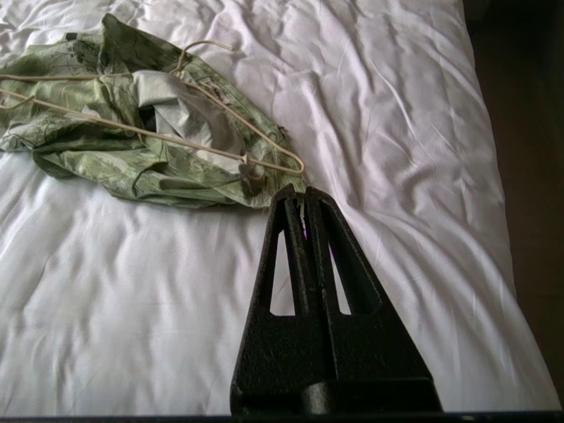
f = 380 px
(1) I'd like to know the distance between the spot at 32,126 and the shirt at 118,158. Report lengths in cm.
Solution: 10.9
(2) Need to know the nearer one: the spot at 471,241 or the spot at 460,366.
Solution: spot at 460,366
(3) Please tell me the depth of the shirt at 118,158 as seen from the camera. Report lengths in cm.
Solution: 41.6
